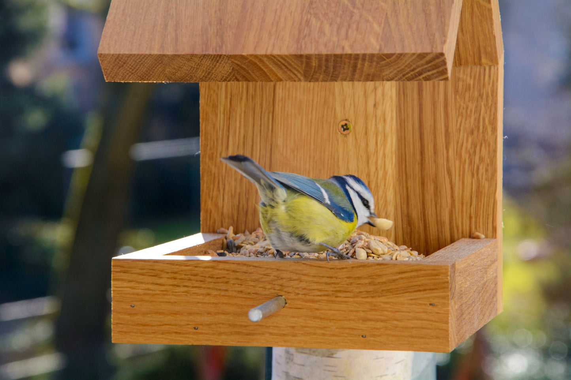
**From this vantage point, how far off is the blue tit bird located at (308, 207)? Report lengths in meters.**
0.586

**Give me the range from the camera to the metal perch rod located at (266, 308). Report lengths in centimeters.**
55.0

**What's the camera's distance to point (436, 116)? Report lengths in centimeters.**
73.4

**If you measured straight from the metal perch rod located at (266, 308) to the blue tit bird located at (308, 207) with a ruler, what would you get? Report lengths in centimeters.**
7.4

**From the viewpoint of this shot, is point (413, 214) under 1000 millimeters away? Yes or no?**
Yes

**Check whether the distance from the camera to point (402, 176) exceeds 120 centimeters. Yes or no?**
No

